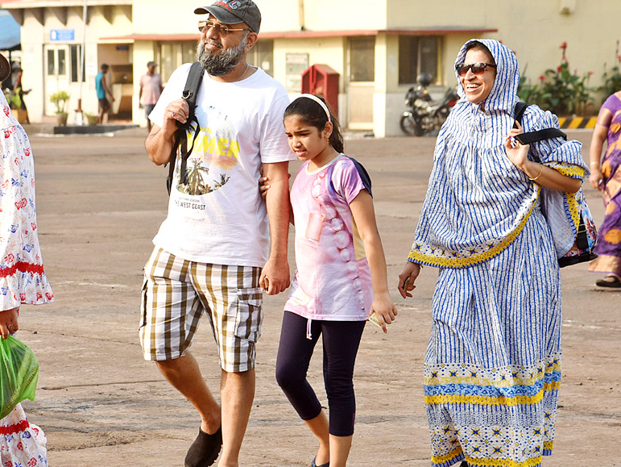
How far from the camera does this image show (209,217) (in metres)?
5.72

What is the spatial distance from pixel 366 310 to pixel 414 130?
28563mm

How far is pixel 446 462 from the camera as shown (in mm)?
5882

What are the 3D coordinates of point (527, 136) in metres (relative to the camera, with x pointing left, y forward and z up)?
(-0.84, 5.80, 0.37)

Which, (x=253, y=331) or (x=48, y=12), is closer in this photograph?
(x=253, y=331)

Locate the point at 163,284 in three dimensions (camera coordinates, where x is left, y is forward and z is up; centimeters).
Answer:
(57, 575, -20)

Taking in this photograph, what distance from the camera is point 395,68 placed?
3530cm

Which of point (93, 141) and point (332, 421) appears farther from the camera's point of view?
point (93, 141)

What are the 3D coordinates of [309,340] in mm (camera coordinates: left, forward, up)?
(3, 5739, -412)

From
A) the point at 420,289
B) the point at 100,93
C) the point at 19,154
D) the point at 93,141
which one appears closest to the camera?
the point at 19,154

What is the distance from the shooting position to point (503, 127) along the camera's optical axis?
585 centimetres

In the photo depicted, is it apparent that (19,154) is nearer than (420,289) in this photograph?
Yes

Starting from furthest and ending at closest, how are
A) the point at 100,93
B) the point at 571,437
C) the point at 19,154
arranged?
the point at 100,93 > the point at 571,437 > the point at 19,154

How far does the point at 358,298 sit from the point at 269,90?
2.86 feet

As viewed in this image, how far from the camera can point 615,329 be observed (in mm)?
9983

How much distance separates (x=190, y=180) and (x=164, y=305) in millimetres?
493

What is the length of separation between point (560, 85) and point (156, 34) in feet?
38.8

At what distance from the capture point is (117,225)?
16393 mm

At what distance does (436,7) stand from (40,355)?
90.7 ft

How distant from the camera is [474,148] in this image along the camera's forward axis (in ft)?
19.2

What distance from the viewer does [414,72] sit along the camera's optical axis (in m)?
35.8

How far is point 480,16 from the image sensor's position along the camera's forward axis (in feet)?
116

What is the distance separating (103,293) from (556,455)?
5.55 metres
